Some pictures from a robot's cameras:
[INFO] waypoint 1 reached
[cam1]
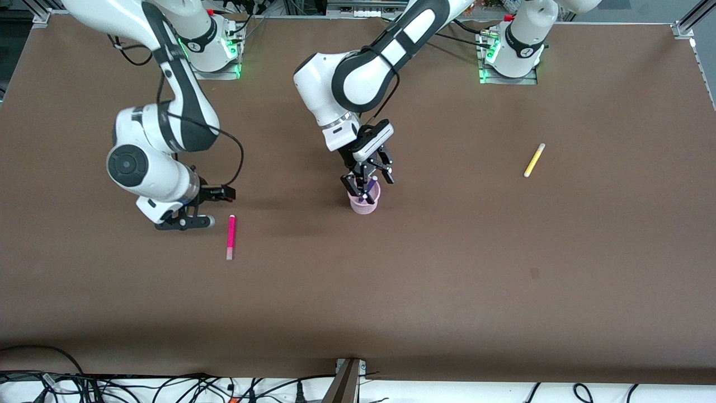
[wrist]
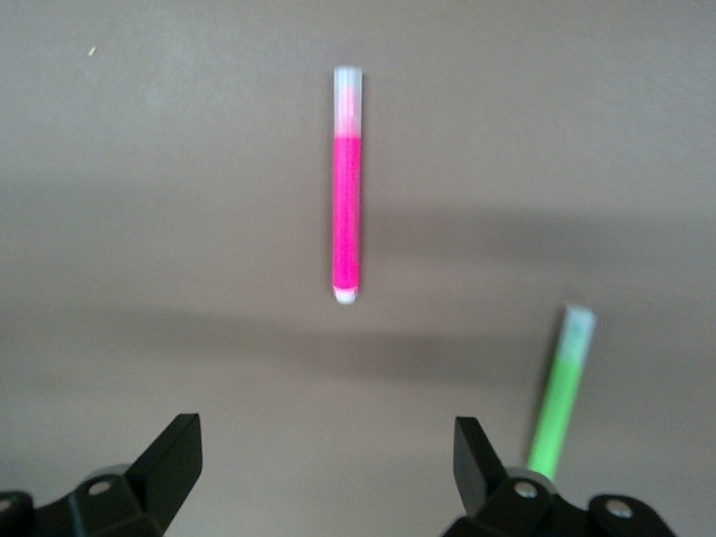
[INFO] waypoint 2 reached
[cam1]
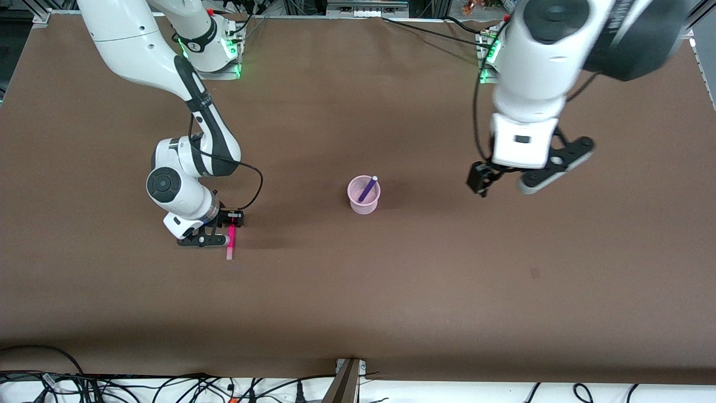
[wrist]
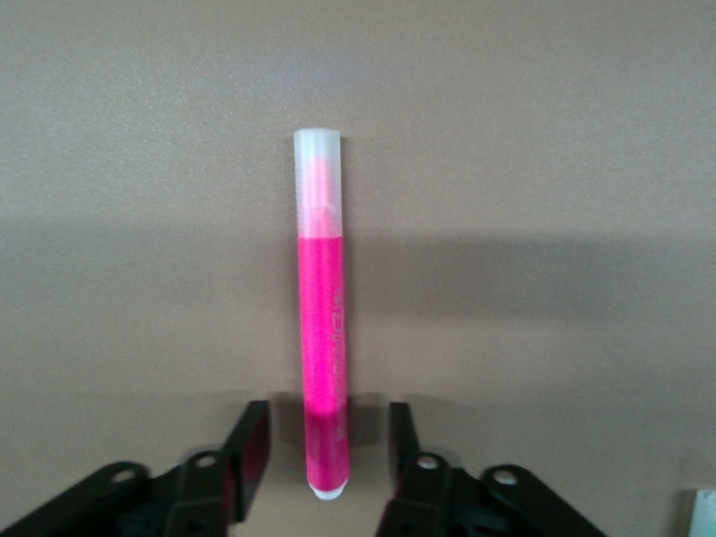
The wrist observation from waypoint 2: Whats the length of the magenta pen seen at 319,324 About 13.1 cm.
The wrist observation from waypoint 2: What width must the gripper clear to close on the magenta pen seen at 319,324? The magenta pen seen at 319,324: about 1.5 cm.
